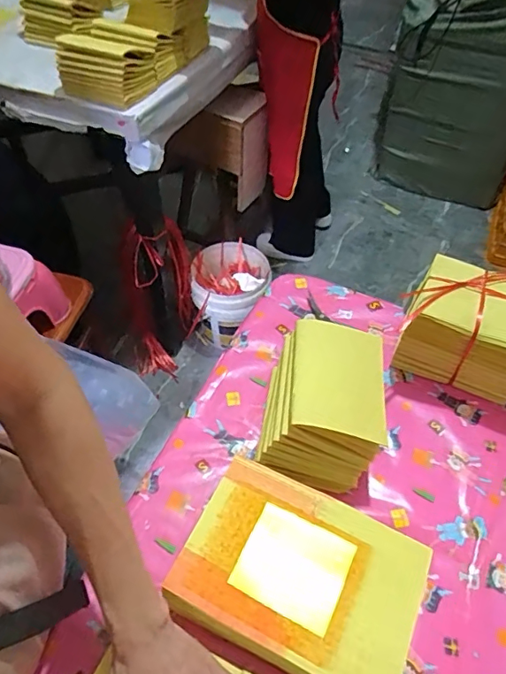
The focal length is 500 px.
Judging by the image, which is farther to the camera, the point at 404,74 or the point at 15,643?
the point at 404,74

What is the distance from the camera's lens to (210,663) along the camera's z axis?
1.484 ft

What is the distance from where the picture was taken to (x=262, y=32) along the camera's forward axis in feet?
4.565

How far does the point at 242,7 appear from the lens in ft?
4.449

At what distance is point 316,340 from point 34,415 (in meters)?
0.358

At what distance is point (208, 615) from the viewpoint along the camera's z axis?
47.6 centimetres

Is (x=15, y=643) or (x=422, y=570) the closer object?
(x=15, y=643)

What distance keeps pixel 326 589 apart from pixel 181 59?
113.7 centimetres

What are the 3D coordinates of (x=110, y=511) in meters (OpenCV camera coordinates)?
(-0.115, 0.140, 0.404)

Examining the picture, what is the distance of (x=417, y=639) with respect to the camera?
1.684 ft

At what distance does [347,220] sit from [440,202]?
418 mm

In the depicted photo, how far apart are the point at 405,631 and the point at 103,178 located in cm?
177.9

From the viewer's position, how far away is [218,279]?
164.1cm

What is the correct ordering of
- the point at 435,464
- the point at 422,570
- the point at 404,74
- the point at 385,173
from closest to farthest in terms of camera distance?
the point at 422,570, the point at 435,464, the point at 404,74, the point at 385,173

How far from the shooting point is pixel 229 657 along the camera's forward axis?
486mm

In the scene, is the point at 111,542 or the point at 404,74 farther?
the point at 404,74

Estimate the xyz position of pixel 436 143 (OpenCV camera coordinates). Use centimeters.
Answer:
(72.7, -76.5, 199.2)

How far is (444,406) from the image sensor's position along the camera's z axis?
0.689 meters

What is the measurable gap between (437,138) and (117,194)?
1257 mm

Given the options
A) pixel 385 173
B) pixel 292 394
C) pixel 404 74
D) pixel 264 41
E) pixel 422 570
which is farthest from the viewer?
pixel 385 173

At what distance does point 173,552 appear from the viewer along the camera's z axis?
0.566m

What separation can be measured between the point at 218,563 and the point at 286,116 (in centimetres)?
135.7

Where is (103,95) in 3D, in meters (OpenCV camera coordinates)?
(-0.308, -0.495, 1.032)
